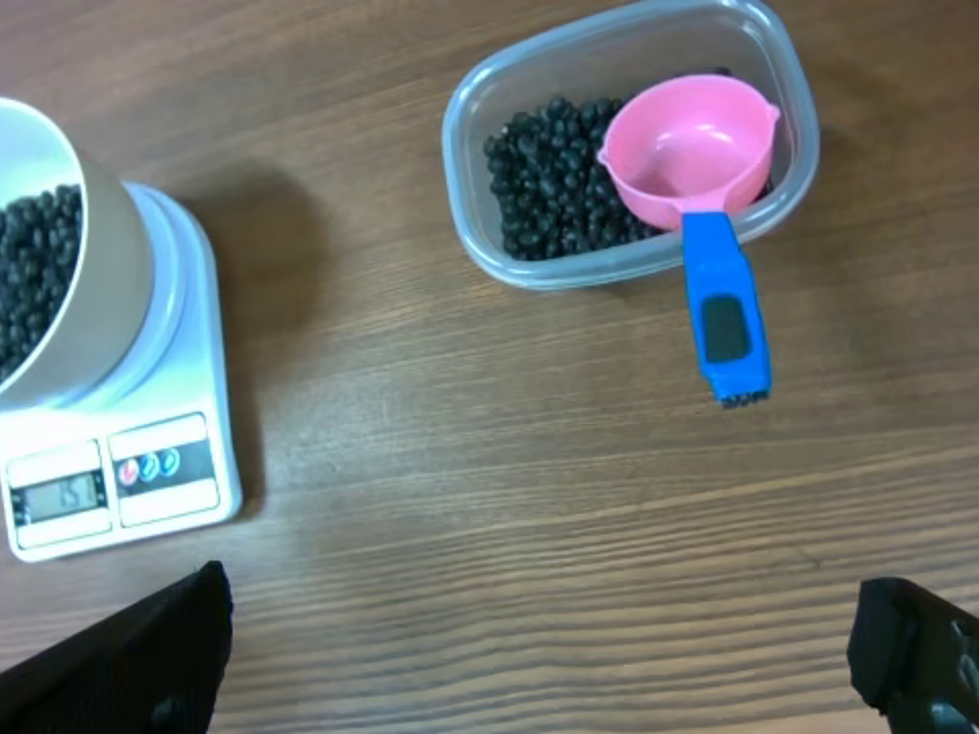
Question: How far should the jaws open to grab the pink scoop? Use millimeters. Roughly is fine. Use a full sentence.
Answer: To fit around the pink scoop, the fingers should spread 74 mm.

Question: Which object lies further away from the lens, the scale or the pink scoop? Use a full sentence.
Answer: Between the scale and the pink scoop, the greater distance from the camera belongs to the scale.

